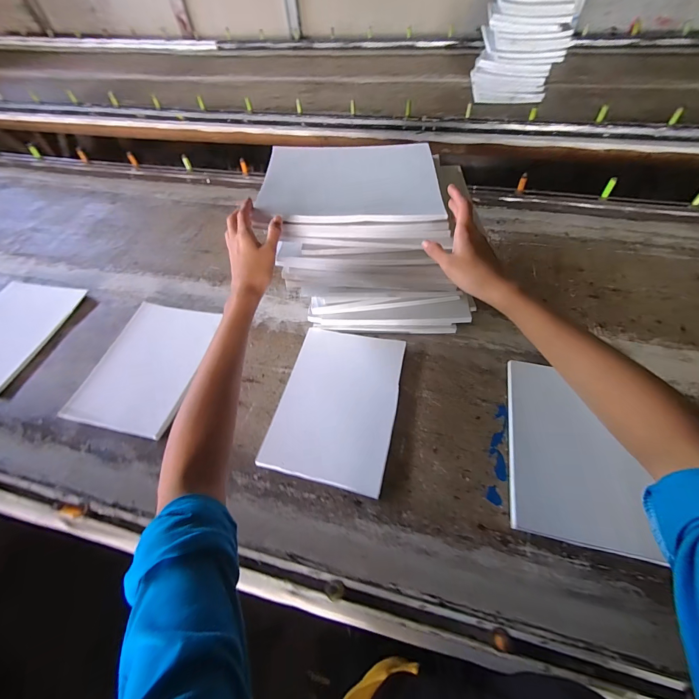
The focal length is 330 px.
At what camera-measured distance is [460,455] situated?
0.524 meters

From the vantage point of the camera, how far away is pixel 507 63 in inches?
41.94

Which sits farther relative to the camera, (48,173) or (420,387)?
(48,173)

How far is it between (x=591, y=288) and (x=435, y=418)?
440 mm

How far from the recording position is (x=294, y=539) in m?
0.480

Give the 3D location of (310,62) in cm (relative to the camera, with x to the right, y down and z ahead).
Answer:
(-17.4, -128.7, 149.7)

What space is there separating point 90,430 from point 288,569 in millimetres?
435

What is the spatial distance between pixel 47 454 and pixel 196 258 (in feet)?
1.620

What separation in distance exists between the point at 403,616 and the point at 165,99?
180.8 centimetres

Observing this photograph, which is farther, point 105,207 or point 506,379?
point 105,207

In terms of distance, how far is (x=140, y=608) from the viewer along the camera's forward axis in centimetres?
22.9

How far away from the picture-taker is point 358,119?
114.8 cm

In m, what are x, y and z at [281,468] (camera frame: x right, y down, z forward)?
(-0.107, 0.187, 0.523)

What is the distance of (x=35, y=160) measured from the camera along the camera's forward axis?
1115 millimetres

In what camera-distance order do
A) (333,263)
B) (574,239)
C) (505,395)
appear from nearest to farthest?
(333,263)
(505,395)
(574,239)

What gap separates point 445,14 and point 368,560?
8.000ft

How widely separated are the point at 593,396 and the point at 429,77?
1.442 meters

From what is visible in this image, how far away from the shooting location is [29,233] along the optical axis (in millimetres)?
934

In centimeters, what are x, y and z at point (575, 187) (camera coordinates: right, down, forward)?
(80.2, -57.6, 118.5)

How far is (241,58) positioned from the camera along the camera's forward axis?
1592mm

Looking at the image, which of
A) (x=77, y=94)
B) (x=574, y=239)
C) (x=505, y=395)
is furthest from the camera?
(x=77, y=94)

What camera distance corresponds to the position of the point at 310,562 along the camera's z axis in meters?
0.466

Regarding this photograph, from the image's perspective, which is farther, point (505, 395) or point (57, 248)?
point (57, 248)
